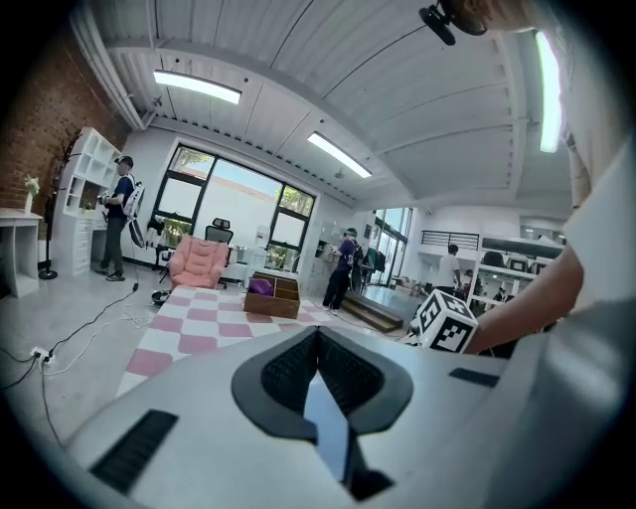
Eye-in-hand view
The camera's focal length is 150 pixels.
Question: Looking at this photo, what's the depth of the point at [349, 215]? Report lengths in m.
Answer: Approximately 4.439 meters.

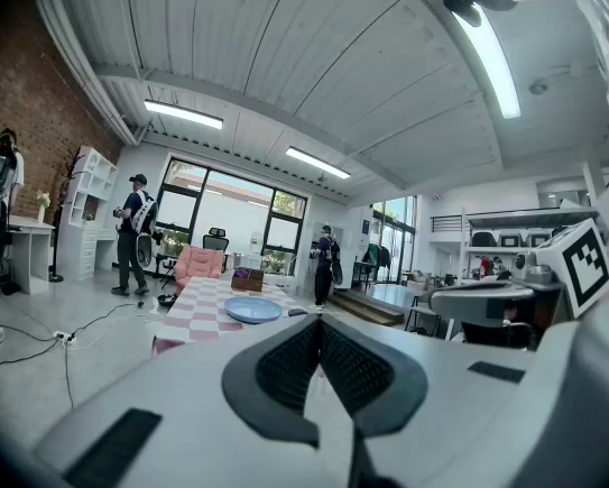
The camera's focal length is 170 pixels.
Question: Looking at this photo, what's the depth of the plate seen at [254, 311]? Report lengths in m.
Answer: Approximately 0.717 meters.

